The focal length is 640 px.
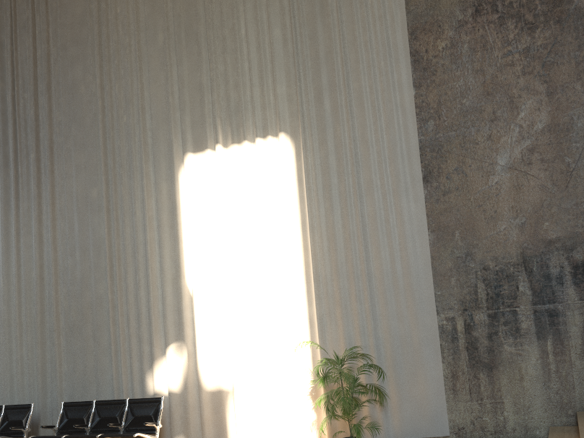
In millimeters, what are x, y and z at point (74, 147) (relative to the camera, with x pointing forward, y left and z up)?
(10812, 3618, 1169)

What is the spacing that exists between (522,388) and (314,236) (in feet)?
11.0

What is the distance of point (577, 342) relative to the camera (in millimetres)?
7509

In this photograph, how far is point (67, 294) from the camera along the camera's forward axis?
10498mm

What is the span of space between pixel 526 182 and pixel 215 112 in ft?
14.9

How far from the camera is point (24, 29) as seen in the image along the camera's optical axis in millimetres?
11690

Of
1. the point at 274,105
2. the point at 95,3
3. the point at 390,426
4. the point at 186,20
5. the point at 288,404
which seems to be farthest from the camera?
the point at 95,3

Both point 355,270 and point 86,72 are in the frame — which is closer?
point 355,270

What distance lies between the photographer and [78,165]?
10.7 metres

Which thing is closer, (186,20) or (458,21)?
(458,21)

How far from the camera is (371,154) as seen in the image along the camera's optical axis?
28.7 ft

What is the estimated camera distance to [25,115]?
11.4 metres

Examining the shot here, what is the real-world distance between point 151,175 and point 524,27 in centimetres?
575

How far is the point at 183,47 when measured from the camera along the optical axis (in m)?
10.2

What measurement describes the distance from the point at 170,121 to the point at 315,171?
258 centimetres

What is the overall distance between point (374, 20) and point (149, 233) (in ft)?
14.9

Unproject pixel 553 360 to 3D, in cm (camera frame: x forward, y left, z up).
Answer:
(759, -319, -172)

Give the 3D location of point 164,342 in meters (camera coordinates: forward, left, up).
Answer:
(9.69, 1.98, -1.92)

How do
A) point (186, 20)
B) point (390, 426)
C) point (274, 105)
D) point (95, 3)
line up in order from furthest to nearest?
point (95, 3)
point (186, 20)
point (274, 105)
point (390, 426)

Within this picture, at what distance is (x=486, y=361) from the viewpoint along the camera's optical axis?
789cm

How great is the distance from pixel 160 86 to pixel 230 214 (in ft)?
8.04

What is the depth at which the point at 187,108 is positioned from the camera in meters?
10.0

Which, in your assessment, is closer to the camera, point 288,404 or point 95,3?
point 288,404
